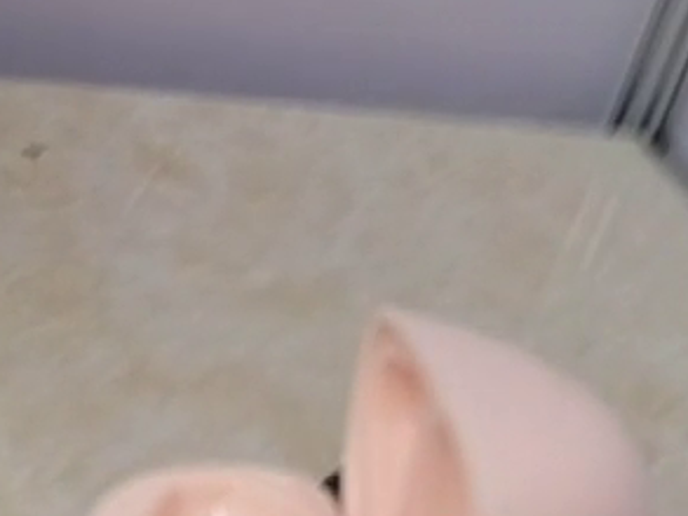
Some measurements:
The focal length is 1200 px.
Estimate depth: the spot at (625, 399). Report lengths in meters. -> It's about 0.647m away.
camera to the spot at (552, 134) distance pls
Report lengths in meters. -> About 0.900m from the camera.
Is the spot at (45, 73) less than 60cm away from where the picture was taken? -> no
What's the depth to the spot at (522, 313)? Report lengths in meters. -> That's 0.691m.
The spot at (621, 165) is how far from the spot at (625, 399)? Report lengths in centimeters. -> Best guess: 28.8cm.
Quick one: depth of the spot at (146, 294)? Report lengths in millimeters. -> About 607mm.
